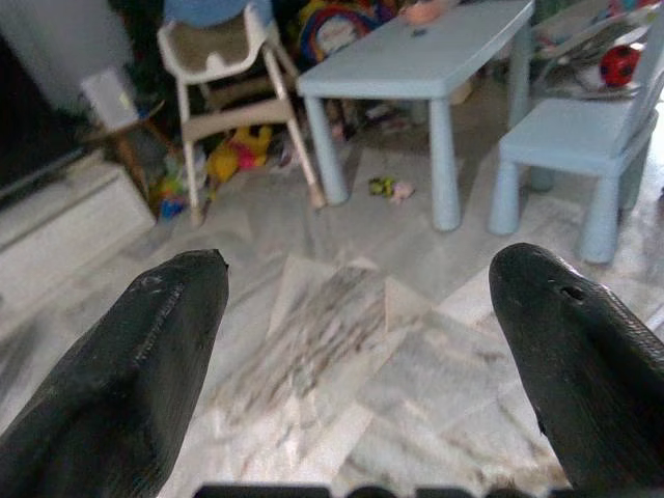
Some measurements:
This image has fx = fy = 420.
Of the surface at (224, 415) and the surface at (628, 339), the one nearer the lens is the surface at (628, 339).
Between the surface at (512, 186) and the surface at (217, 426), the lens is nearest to the surface at (217, 426).
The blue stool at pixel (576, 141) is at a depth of 0.980 m.
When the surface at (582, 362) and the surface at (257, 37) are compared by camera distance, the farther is the surface at (257, 37).
